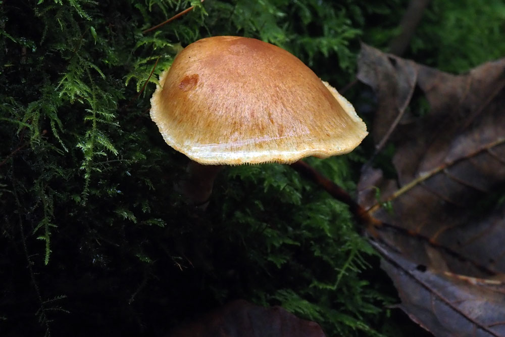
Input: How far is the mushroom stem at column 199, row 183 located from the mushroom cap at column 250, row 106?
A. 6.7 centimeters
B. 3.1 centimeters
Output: B. 3.1 centimeters
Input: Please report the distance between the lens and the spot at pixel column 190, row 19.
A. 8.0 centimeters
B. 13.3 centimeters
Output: B. 13.3 centimeters
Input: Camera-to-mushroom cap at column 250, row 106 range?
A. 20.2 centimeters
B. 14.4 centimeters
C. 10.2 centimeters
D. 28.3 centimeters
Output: C. 10.2 centimeters
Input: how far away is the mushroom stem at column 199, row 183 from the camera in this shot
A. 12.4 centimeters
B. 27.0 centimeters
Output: A. 12.4 centimeters
